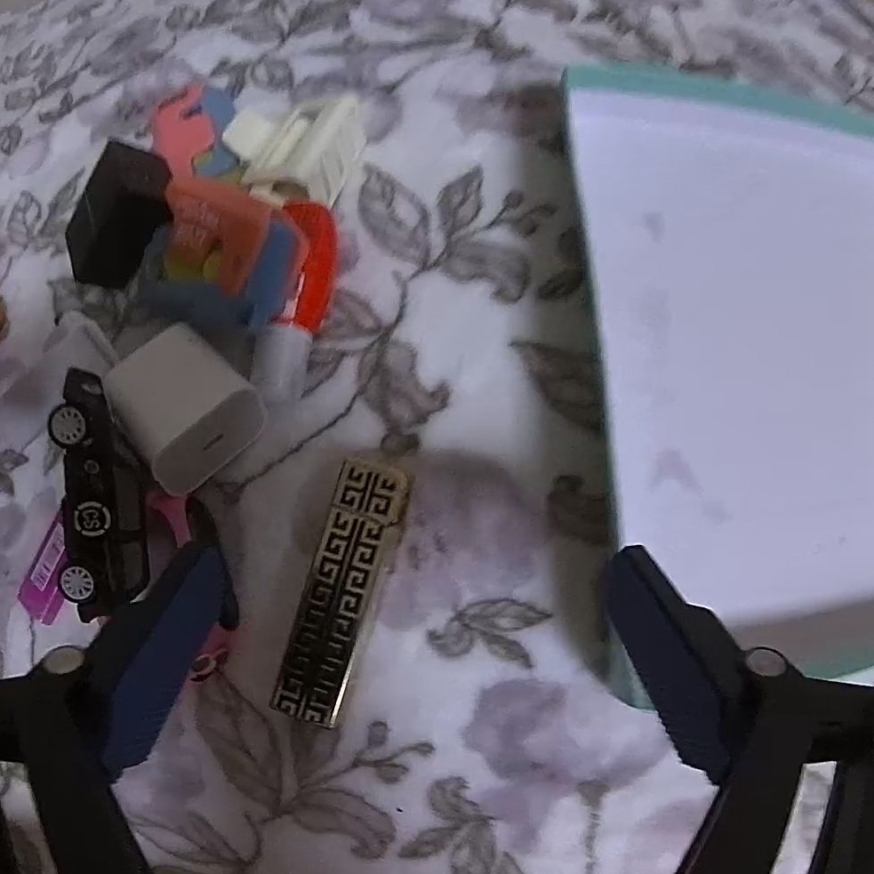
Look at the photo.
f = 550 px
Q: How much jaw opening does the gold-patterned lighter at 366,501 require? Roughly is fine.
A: approximately 2 centimetres
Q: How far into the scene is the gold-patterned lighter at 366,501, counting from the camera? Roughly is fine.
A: approximately 15 centimetres
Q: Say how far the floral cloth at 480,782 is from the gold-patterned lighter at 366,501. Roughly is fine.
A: approximately 10 centimetres
